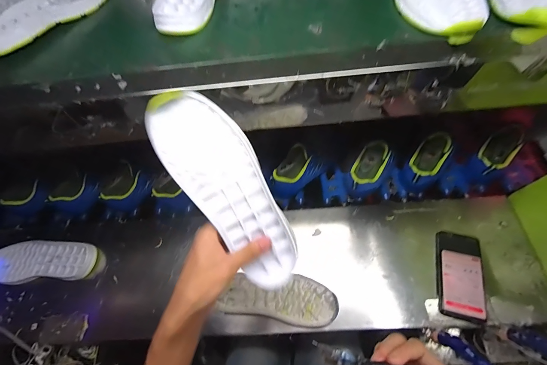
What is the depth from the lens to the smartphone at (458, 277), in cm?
48.6
